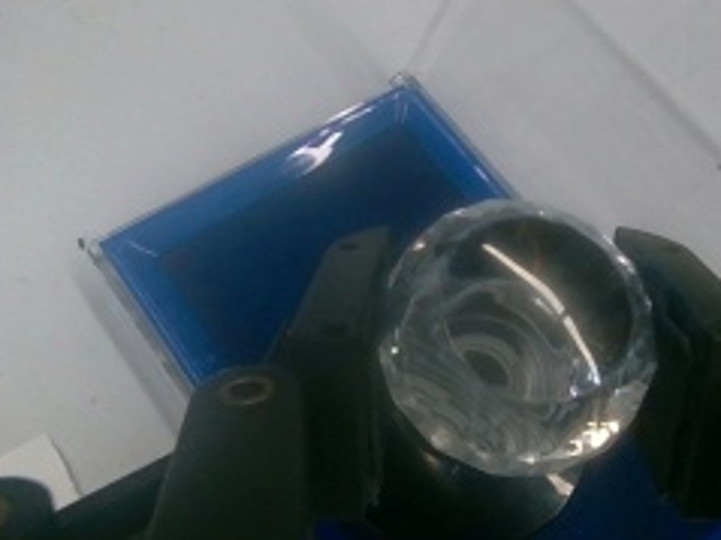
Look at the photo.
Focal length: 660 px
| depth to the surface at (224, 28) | 19.1 centimeters |
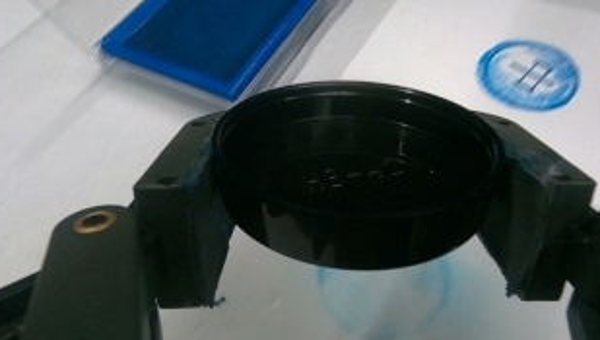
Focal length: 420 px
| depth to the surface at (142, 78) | 21.7 centimeters |
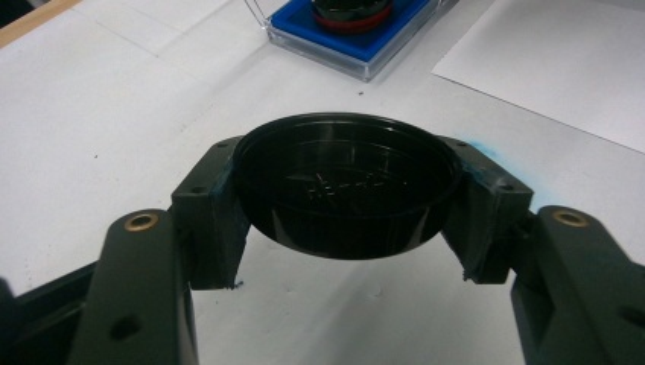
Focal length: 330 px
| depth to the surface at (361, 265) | 14.2 centimeters |
